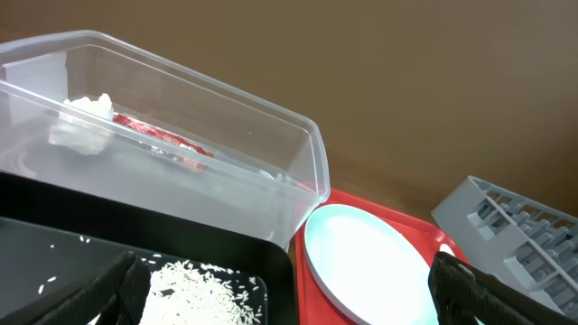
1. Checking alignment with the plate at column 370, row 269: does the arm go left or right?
right
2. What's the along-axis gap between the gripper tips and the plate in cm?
20.2
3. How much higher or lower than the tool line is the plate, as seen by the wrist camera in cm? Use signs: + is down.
+21.1
